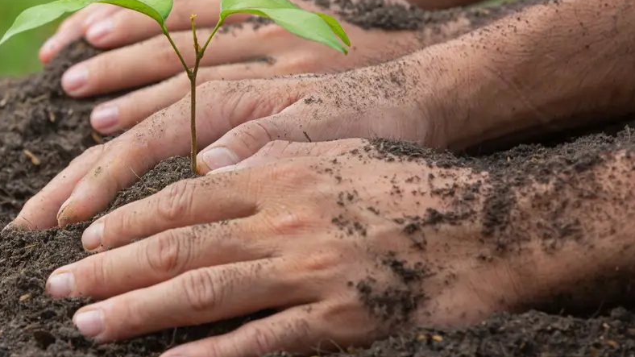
Q: wondering how long the thin brown stem at (194, 87) is
Report lengths in inches.
A: about 2.4 inches
